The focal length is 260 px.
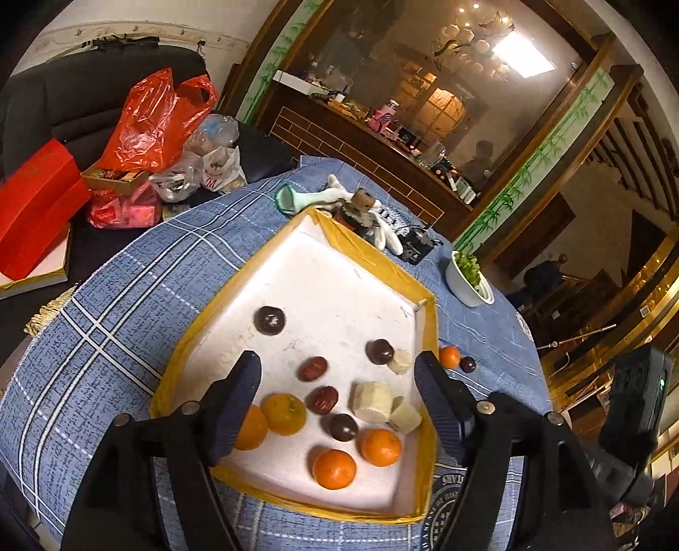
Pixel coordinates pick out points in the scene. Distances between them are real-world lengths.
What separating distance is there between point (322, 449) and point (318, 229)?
0.271m

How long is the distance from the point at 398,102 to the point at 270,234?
1.214 m

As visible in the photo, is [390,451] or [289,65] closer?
[390,451]

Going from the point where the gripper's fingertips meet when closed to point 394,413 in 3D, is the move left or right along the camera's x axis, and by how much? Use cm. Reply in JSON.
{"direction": "right", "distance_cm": 5.4}

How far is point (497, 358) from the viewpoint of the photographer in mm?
461

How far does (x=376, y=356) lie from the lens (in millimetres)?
271

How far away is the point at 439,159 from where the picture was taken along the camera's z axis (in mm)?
1036

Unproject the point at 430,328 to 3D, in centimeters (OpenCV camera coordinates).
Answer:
(12.5, 5.8, 33.5)

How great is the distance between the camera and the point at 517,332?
0.621m

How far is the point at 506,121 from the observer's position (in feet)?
3.031

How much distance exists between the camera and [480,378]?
1.253ft

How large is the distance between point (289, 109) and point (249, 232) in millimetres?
1111

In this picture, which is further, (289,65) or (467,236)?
(467,236)

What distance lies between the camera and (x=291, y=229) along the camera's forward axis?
0.314 meters

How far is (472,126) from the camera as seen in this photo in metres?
1.012

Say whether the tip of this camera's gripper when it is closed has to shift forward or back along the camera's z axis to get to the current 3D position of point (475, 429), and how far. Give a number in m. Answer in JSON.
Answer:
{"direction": "back", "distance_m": 0.065}

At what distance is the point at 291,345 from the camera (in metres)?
0.239

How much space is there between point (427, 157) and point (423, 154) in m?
0.023

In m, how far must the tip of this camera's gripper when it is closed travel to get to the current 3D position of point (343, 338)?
0.151

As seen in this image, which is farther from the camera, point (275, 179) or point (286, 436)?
point (275, 179)

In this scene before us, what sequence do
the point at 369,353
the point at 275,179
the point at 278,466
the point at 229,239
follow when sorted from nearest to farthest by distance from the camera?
1. the point at 278,466
2. the point at 229,239
3. the point at 369,353
4. the point at 275,179

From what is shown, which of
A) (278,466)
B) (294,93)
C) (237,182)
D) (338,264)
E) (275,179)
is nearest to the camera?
(278,466)

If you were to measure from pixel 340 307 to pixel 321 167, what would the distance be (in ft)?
1.290

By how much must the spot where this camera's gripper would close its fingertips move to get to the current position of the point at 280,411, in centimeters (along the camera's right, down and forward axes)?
(-4.1, 5.5, 3.7)

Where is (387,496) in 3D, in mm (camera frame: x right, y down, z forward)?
(45, 194, 178)

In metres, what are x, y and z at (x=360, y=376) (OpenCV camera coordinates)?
(0.023, 0.094, 0.258)
